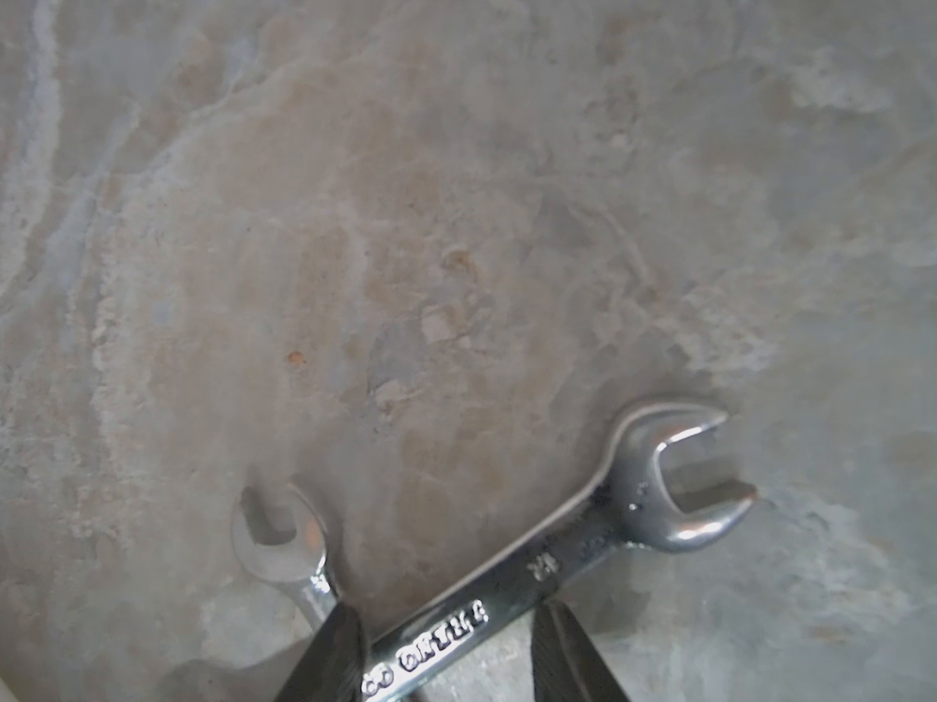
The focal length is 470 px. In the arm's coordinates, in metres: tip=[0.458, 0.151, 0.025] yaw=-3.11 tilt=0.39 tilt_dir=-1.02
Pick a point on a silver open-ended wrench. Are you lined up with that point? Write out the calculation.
Silver open-ended wrench: at (553, 567)
Where the gripper would land: (455, 613)
Error right in the picture ≈ 0.019 m
Error up in the picture ≈ 0.010 m
Picture right, in the arm's axes = (cos(yaw), sin(yaw)) = (cos(-3.11), sin(-3.11)) = (-1.000, -0.032)
Picture up, in the arm's axes = (-sin(yaw), cos(yaw)) = (0.032, -1.000)
Move = error right × picture right + error up × picture up = 0.019 × (-1.000, -0.032) + 0.010 × (0.032, -1.000) = (-0.019, -0.011) m
Goal = tip + move = (0.458, 0.151) + (-0.019, -0.011) = (0.439, 0.140) m
Length of the move = √((-0.019)² + (-0.011)²) = 0.022 m
Lined up (within 0.02 m)? 0.022 ≥ 0.02, so no
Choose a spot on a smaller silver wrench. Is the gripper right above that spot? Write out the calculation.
Smaller silver wrench: at (305, 567)
Where the gripper would land: (455, 613)
Error right in the picture ≈ -0.035 m
Error up in the picture ≈ 0.002 m
Picture right, in the arm's axes = (cos(yaw), sin(yaw)) = (cos(-3.11), sin(-3.11)) = (-1.000, -0.032)
Picture up, in the arm's axes = (-sin(yaw), cos(yaw)) = (0.032, -1.000)
Move = error right × picture right + error up × picture up = -0.035 × (-1.000, -0.032) + 0.002 × (0.032, -1.000) = (0.035, -0.001) m
Goal = tip + move = (0.458, 0.151) + (0.035, -0.001) = (0.493, 0.150) m
Length of the move = √(0.035² + (-0.001)²) = 0.035 m
Lined up (within 0.02 m)? 0.035 ≥ 0.02, so no
